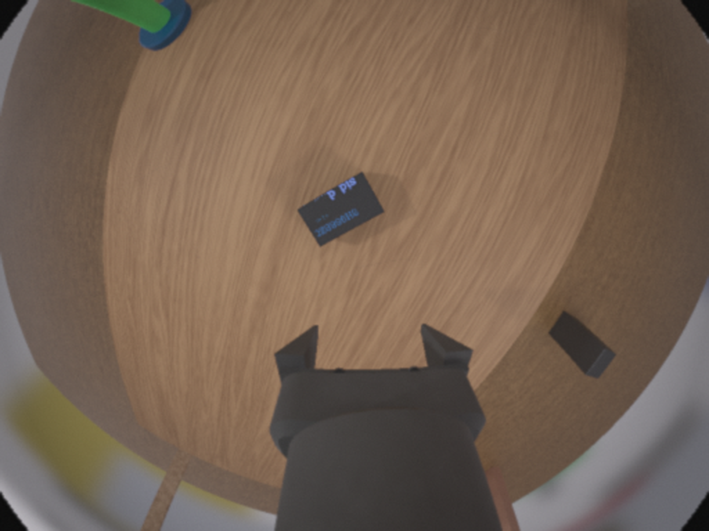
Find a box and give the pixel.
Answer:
[341,209]

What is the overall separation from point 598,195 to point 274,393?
1603 mm

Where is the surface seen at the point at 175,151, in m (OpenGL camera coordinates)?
(-0.237, 0.151, -0.266)

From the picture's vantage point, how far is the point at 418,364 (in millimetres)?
375

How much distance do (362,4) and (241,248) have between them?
0.346 m

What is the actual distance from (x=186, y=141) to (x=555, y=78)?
506mm

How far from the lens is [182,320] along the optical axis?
359 mm

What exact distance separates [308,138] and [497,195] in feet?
0.776

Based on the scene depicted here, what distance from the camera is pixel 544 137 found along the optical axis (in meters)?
0.250

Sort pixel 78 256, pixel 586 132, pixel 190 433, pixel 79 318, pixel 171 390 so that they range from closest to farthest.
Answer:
1. pixel 586 132
2. pixel 171 390
3. pixel 190 433
4. pixel 78 256
5. pixel 79 318

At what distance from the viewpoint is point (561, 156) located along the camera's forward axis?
0.257 meters

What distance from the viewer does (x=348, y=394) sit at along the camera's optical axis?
0.094 metres

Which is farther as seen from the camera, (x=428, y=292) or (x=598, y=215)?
(x=598, y=215)

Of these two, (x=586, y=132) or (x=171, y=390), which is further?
(x=171, y=390)

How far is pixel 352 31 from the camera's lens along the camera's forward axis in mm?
216

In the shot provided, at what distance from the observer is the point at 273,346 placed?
368mm

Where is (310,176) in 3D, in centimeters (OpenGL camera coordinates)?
(-4.9, 10.1, -28.1)

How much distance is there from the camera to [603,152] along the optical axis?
245mm
